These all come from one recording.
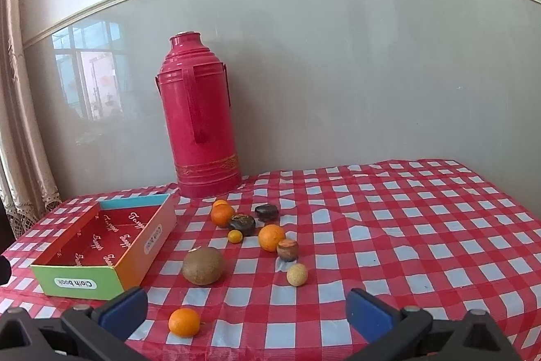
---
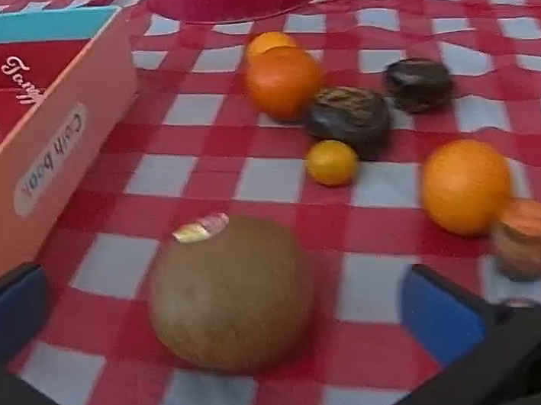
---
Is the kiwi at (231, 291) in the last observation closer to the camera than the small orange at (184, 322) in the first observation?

Yes.

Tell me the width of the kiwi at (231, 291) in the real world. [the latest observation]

2 inches.

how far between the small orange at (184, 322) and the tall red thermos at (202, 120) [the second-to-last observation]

17 inches.

